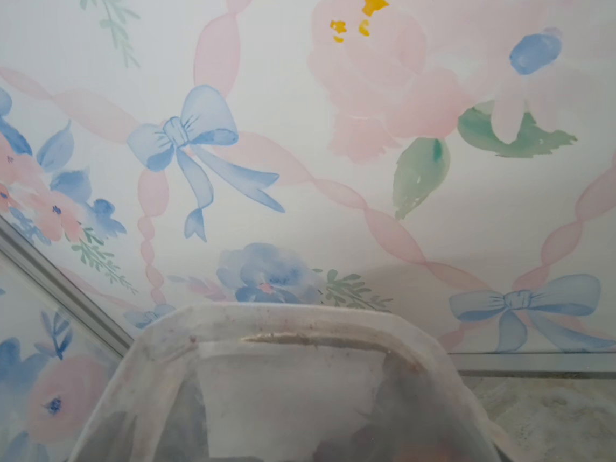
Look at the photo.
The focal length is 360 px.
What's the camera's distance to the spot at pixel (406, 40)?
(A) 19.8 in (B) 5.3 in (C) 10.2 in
C
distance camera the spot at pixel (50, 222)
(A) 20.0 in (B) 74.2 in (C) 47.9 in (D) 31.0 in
A
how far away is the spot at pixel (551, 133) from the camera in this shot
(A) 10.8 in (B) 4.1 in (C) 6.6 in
A
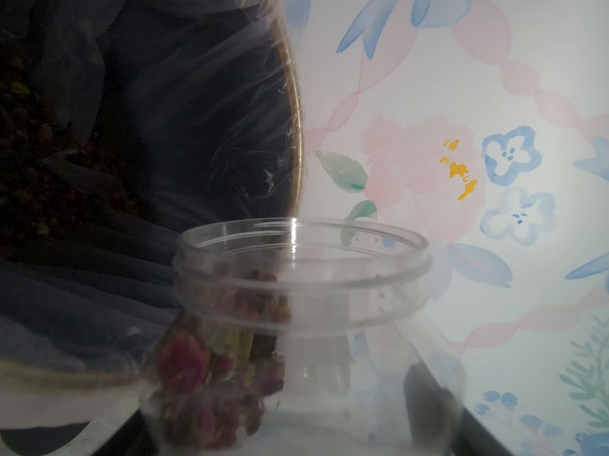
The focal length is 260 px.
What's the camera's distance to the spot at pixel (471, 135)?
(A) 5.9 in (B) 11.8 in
B
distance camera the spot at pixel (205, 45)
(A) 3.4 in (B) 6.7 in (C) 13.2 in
B
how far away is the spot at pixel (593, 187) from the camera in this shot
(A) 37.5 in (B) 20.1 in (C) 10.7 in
C
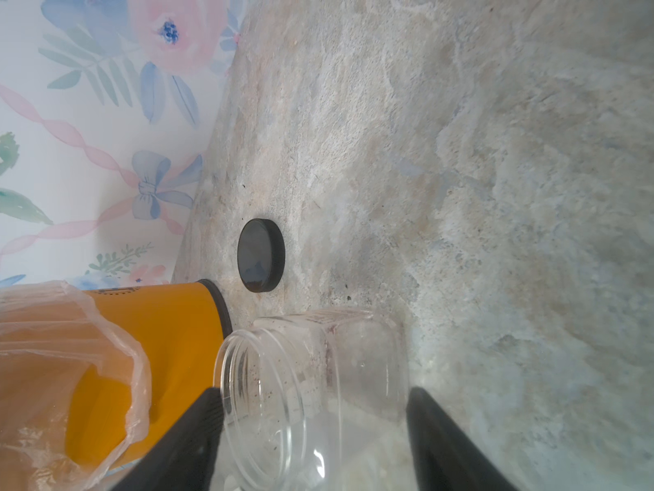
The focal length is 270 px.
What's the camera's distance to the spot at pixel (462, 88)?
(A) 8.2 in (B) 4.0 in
A
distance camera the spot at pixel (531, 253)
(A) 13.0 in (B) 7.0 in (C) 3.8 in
B
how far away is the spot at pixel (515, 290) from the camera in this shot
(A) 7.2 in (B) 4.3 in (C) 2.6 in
A
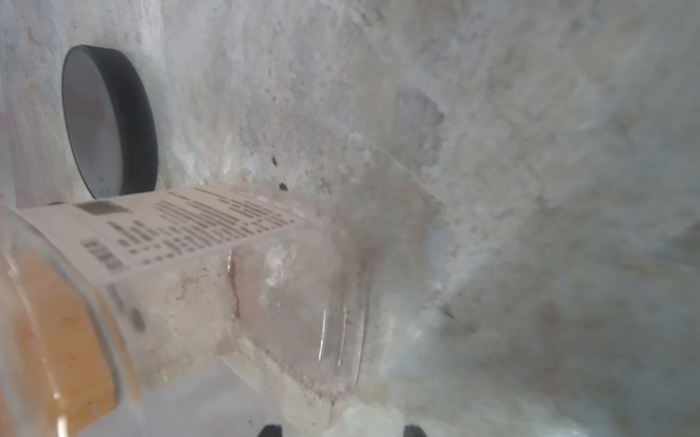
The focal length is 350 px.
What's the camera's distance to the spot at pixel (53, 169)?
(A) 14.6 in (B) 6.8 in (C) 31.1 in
A
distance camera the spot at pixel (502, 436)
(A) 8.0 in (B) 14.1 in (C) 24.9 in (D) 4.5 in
D
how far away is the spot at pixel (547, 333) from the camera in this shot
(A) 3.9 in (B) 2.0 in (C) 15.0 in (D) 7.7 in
A
